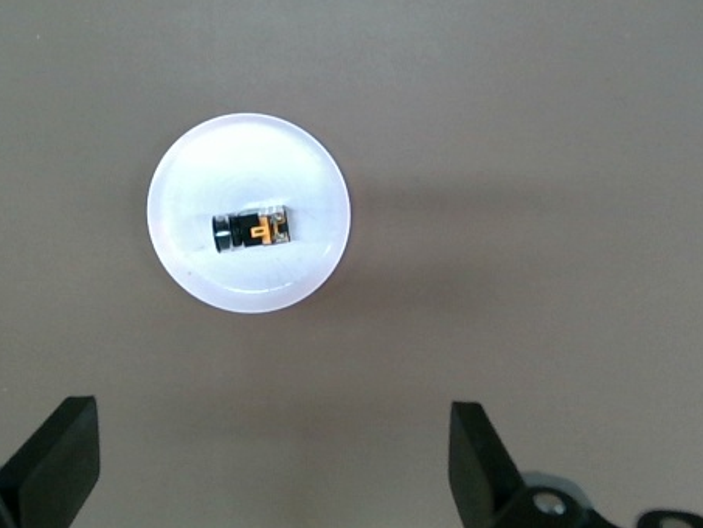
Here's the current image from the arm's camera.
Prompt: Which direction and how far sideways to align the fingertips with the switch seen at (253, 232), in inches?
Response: left: 1.7 inches

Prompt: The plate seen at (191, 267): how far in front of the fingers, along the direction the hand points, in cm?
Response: about 40.2 centimetres

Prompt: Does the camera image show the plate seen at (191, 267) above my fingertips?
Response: yes

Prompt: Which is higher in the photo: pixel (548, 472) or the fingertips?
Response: the fingertips

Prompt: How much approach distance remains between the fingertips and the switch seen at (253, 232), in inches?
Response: about 14.4 inches

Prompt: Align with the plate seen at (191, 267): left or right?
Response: left

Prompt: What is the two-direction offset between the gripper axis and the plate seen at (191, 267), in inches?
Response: left: 4.2 inches, down: 2.1 inches

